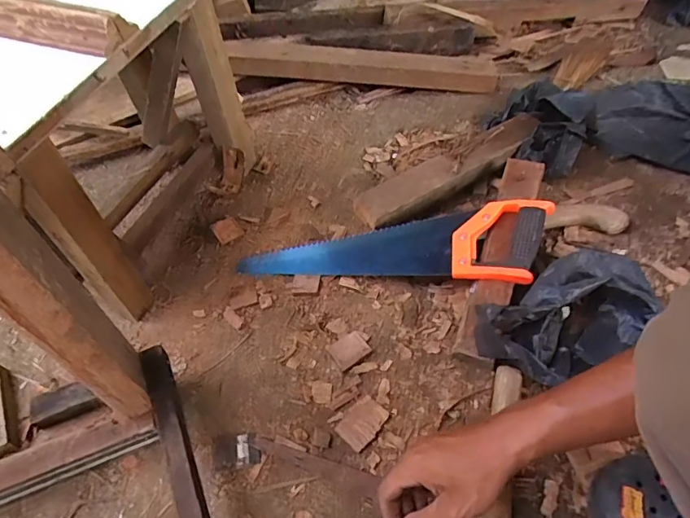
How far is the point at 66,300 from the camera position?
0.367 metres

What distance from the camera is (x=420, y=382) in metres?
0.583

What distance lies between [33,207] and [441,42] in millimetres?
754

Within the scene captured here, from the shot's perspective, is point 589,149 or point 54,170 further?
point 589,149

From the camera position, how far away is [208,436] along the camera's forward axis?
551 mm

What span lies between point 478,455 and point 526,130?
0.580 m

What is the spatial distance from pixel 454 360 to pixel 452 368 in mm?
11

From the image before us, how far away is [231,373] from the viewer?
0.599m

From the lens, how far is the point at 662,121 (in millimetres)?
797

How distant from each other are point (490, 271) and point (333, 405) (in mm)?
261

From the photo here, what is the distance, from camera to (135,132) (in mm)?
817

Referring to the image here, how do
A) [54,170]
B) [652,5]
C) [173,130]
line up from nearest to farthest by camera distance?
[54,170], [173,130], [652,5]

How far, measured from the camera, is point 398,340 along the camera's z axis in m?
0.619

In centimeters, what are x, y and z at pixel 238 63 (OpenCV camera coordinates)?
(-19.6, -35.8, 86.4)

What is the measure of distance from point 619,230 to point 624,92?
0.320 meters

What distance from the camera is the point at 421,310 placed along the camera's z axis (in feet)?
2.123

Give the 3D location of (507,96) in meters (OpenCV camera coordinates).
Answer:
(0.296, -0.296, 0.860)

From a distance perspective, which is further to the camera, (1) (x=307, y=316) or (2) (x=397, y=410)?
(1) (x=307, y=316)

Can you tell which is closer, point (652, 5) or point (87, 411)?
point (87, 411)

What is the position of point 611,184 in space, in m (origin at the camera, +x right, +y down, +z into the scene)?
(0.423, -0.118, 0.751)

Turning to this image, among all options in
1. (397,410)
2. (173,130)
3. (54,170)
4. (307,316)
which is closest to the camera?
(54,170)

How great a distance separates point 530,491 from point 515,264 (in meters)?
0.262

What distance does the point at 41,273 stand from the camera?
1.110 feet
